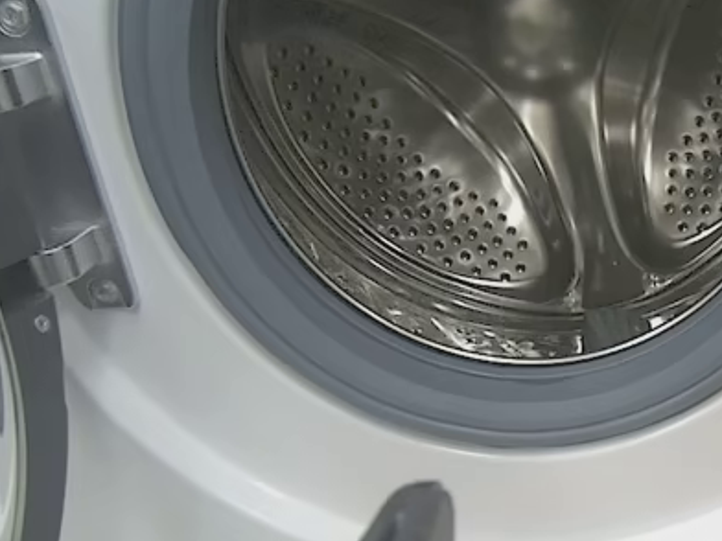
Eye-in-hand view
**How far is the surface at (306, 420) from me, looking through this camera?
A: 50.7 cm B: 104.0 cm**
A

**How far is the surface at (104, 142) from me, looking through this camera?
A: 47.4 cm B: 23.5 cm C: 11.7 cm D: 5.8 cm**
A

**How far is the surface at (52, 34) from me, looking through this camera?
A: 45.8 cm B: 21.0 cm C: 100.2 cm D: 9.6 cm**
A

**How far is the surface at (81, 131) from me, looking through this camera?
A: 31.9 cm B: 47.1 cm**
B

